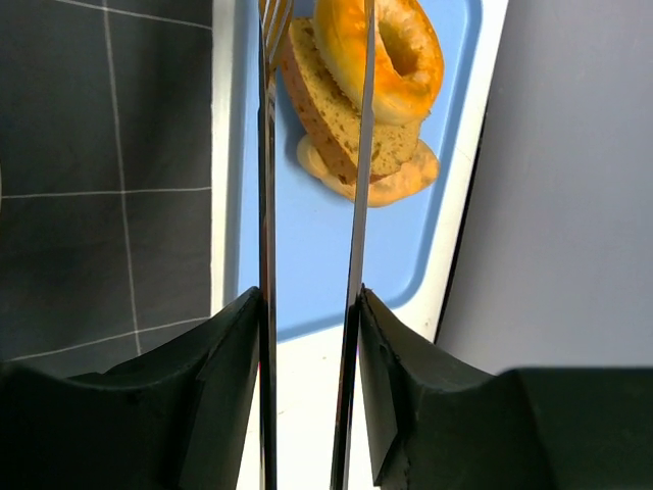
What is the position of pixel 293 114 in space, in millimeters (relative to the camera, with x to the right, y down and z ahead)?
(-24, -96, 281)

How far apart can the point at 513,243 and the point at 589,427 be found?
44.5 centimetres

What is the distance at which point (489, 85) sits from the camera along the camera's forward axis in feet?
1.334

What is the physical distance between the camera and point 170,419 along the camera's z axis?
0.201ft

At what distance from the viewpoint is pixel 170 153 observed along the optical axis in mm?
243

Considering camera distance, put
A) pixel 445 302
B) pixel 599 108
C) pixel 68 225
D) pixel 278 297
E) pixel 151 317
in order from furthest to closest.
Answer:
pixel 445 302
pixel 599 108
pixel 278 297
pixel 151 317
pixel 68 225

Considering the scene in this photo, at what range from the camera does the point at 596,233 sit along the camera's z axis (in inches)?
14.43

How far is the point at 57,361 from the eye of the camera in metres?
0.245

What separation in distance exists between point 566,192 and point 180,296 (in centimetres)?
36.1

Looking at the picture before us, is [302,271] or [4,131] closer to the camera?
[4,131]

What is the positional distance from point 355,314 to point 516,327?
1.231ft

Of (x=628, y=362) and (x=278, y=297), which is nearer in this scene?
(x=278, y=297)

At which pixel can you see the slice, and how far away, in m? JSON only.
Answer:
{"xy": [327, 112], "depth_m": 0.244}

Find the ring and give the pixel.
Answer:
(398,61)

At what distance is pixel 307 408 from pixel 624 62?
42.6cm

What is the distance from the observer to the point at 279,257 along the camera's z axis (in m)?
0.317

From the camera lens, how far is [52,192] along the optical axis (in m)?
0.213

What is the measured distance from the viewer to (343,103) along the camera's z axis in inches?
9.84

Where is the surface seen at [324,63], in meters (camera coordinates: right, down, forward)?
(-0.001, -0.107, 0.228)
